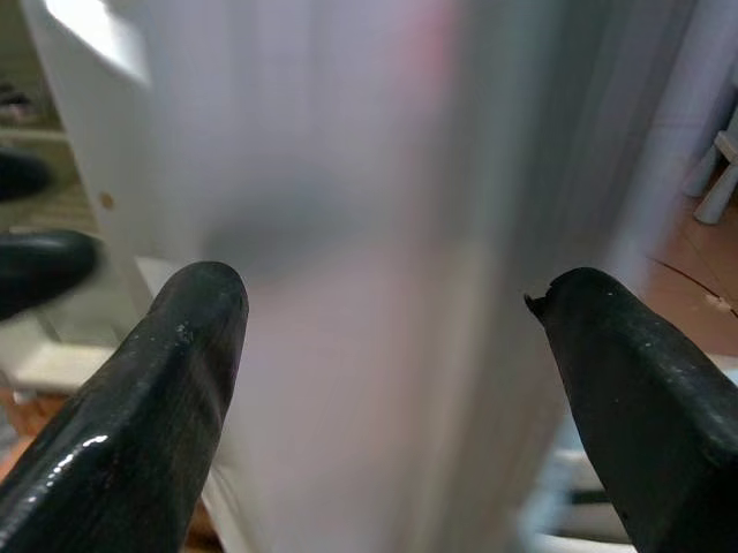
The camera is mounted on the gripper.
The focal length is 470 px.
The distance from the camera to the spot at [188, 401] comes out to 67 mm.
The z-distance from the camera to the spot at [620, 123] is 98 mm.
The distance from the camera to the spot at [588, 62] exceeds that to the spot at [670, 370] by 28 mm.
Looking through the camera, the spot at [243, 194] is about 110 mm away.
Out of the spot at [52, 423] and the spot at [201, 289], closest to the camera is the spot at [52, 423].
